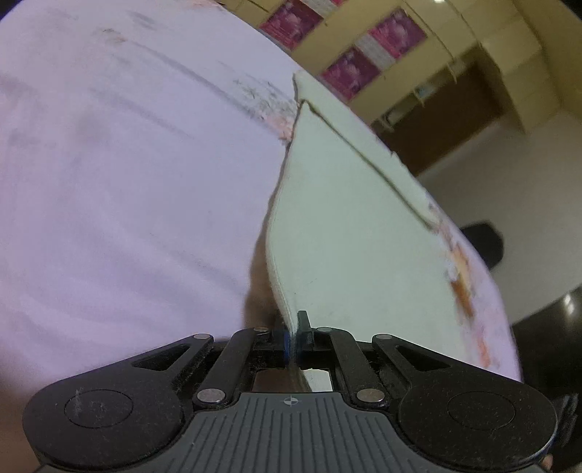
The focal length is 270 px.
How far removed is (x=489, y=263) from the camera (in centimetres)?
203.5

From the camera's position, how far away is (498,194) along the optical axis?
2311 mm

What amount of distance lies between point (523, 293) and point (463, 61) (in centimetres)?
255.1

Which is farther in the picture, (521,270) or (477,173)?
(477,173)

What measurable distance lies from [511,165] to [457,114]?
0.94m

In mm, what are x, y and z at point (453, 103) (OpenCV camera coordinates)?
(2003, -1848, 2535)

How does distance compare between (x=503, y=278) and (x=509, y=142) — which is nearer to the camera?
(x=503, y=278)

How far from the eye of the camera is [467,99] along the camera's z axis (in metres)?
2.44

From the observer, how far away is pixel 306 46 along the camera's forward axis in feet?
6.42

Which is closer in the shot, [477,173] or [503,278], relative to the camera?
[503,278]

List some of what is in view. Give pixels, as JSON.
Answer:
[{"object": "pale green-white small garment", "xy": [349, 218]}, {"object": "lilac bedsheet", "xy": [109, 182]}]

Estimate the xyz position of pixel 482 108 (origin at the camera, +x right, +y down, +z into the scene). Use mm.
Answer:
(2449, -1870, 2472)

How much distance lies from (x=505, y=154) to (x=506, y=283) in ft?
5.39

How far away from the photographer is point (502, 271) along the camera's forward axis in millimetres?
1980

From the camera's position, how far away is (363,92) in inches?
89.22

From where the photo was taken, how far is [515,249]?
1928 millimetres

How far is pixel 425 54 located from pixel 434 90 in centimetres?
76.1

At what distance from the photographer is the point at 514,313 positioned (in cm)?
171.8
